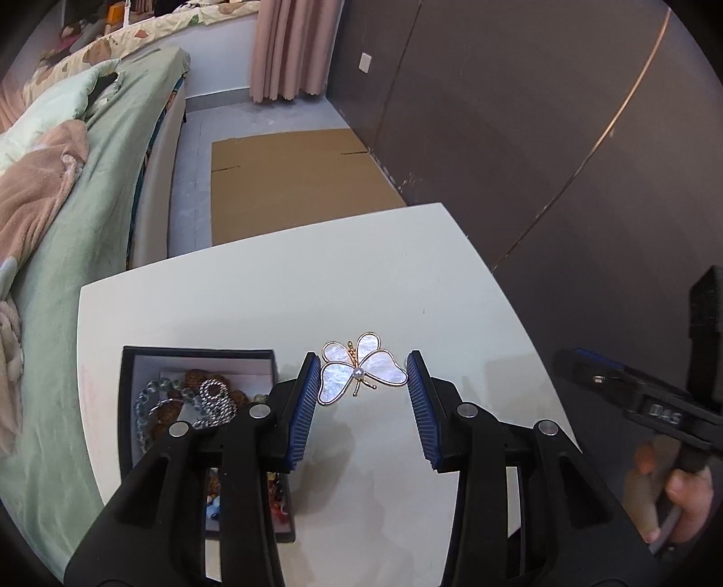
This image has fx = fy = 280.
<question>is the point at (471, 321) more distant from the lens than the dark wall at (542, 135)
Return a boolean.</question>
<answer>false</answer>
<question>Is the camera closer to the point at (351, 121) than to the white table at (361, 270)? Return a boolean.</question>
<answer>false</answer>
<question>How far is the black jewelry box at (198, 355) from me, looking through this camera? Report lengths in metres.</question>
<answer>0.146 m</answer>
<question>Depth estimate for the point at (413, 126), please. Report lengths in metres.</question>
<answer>0.835 m</answer>
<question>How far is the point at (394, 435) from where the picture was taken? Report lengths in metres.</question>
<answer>0.194 m</answer>
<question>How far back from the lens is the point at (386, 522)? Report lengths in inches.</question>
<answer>6.1 in</answer>
